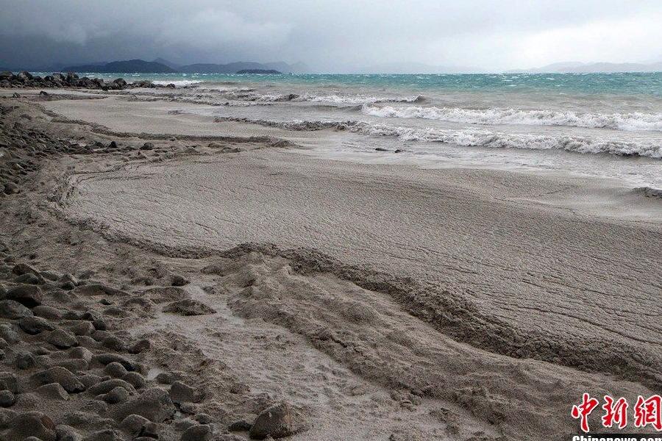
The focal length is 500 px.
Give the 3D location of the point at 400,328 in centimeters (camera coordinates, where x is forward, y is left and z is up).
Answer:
(289, -40, -62)

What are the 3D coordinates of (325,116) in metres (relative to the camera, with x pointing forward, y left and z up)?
(16.16, 0.18, 3.38)

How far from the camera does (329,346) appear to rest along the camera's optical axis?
274cm

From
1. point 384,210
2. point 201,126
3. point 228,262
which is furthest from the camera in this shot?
point 201,126

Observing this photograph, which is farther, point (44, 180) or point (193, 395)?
point (44, 180)

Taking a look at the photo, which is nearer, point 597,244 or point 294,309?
point 294,309

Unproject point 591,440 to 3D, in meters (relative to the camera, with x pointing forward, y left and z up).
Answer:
(2.04, -1.07, -0.90)

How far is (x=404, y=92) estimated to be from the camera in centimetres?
2748

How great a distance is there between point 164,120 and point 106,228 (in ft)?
32.5

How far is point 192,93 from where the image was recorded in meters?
31.6

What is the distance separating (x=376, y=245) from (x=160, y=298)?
1.72 metres

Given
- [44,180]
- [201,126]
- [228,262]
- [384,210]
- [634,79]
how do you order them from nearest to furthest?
[228,262] → [384,210] → [44,180] → [201,126] → [634,79]

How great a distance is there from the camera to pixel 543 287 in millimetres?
3270

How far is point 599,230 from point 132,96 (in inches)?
1044

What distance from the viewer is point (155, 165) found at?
7.48 meters

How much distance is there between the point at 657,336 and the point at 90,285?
345cm

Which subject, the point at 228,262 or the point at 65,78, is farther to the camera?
the point at 65,78

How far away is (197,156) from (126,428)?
6.69 m

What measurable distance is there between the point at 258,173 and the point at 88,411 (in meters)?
4.87

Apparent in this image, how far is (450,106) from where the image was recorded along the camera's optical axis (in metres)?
18.5

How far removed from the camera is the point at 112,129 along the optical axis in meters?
11.7

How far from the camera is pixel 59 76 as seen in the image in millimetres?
41750

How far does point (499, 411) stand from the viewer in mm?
2207
